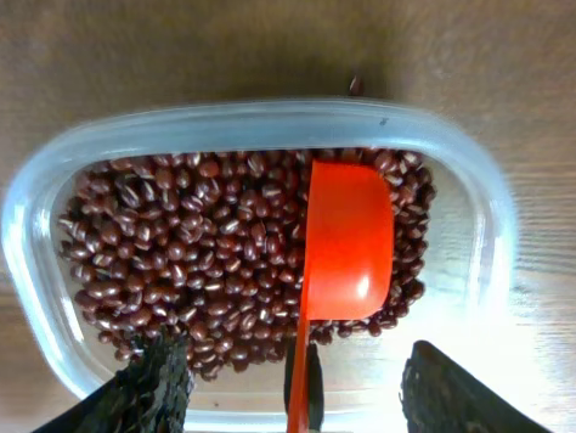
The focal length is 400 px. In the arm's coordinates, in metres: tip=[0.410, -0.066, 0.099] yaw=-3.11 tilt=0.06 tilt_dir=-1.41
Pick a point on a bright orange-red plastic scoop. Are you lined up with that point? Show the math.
Bright orange-red plastic scoop: pixel (349, 234)
Going straight down, the gripper lands at: (302, 278)
Error right in the picture ≈ 0.014 m
Error up in the picture ≈ 0.015 m
Picture right, in the arm's axes = (cos(yaw), sin(yaw)) = (cos(-3.11), sin(-3.11)) = (-1.000, -0.032)
Picture up, in the arm's axes = (-sin(yaw), cos(yaw)) = (0.032, -1.000)
Move = error right * picture right + error up * picture up = 0.014 * (-1.000, -0.032) + 0.015 * (0.032, -1.000) = (-0.014, -0.015) m
New position = tip + move = (0.410, -0.066) + (-0.014, -0.015) = (0.396, -0.081) m
Length of the move = sqrt((-0.014)^2 + (-0.015)^2) = 0.021 m
Lined up (within 0.02 m)? 0.021 >= 0.02, so no
